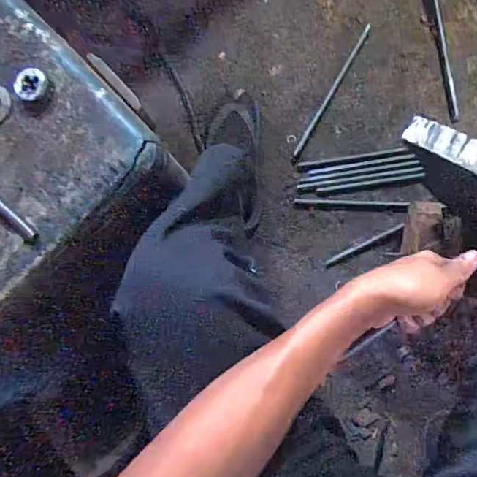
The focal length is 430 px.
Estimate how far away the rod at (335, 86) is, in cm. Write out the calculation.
Edges: (370, 24), (291, 162)
Physical size ≈ 30.2 cm
Apparent size = √((370 − 291)² + (162 − 24)²) = 159 px
Distance from the camera = focal length × physical size ÷ apparent size = 430 × 30.2 ÷ 159 = 81.7 cm
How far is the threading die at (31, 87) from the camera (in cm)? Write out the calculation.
Edges: (12, 84), (50, 84)
Physical size ≈ 3.8 cm
Apparent size = 50 − 12 = 38 px
Distance from the camera = focal length × physical size ÷ apparent size = 430 × 3.8 ÷ 38 = 43.0 cm
